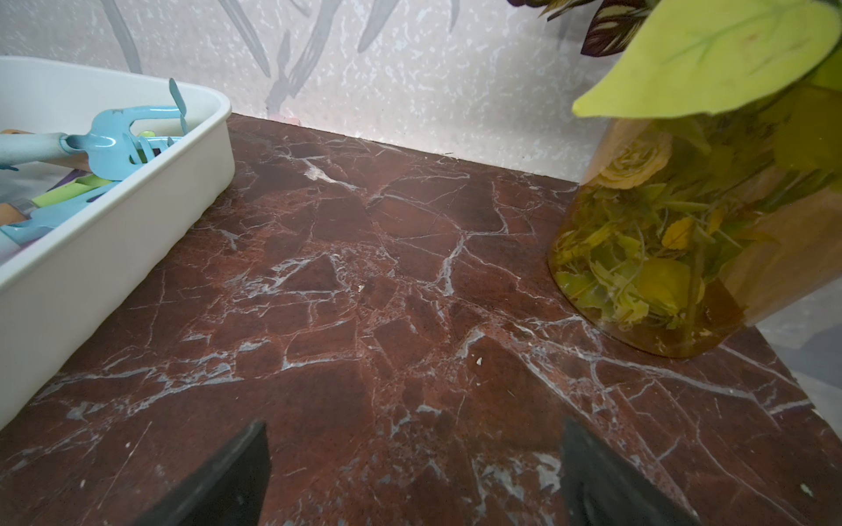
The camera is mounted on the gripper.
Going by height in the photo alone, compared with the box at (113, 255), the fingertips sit lower.
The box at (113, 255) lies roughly 20 cm from the fingertips.
